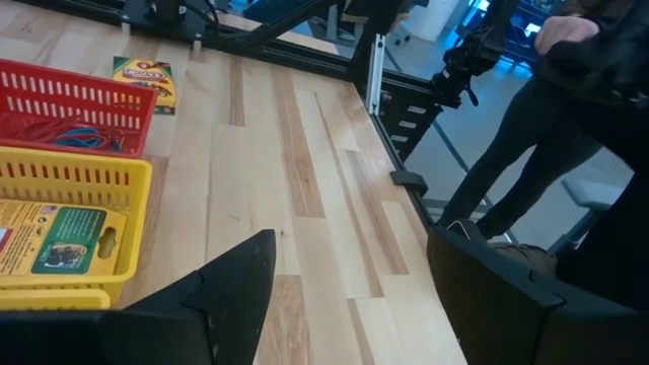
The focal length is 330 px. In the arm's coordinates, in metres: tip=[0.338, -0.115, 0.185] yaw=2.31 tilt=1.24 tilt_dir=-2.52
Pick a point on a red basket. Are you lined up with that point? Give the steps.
Red basket: at (46, 94)
Spot straight below the gripper: below the picture
Offset right in the picture ≈ -0.259 m
Offset up in the picture ≈ 0.239 m
Picture right, in the arm's axes = (cos(yaw), sin(yaw)) = (cos(2.31), sin(2.31)) = (-0.674, 0.739)
Picture up, in the arm's axes = (-sin(yaw), cos(yaw)) = (-0.739, -0.674)
Move = offset right × picture right + offset up × picture up = -0.259 × (-0.674, 0.739) + 0.239 × (-0.739, -0.674) = (-0.002, -0.352) m
New position = tip + move = (0.338, -0.115) + (-0.002, -0.352) = (0.336, -0.467) m
Distance to move = √((-0.002)² + (-0.352)²) = 0.352 m
Lined up (within 0.02 m)? 0.352 ≥ 0.02, so no
